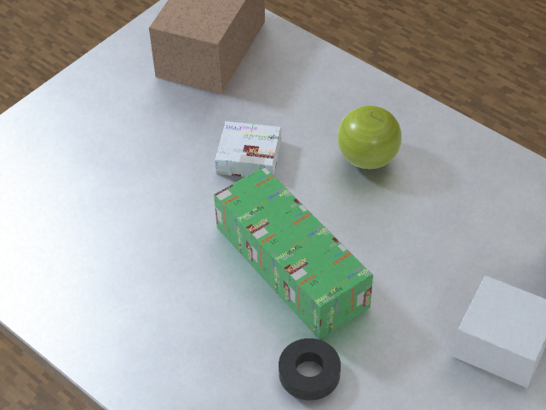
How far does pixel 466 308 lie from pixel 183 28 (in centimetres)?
53.8

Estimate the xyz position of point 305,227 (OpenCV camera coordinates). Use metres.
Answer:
(0.038, 0.026, 1.277)

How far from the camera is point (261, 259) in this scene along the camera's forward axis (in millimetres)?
1283

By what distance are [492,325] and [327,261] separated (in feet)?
0.646

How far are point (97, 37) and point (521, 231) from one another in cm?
181.3

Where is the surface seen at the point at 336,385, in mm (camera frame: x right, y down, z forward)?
(70, 201, 1208)

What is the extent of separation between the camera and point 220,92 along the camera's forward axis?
151.7 centimetres

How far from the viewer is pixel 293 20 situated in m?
2.941

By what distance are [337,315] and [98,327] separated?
0.923 ft

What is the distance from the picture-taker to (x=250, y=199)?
130.6cm

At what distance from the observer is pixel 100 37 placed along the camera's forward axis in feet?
9.556

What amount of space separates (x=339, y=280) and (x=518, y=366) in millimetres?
216

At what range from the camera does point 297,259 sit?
1.246 metres

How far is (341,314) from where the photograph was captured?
124.4cm

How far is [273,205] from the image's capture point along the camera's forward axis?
1300 millimetres

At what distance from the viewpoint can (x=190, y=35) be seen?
4.795ft

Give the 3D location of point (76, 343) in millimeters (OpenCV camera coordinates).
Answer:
(-229, 161, 1255)
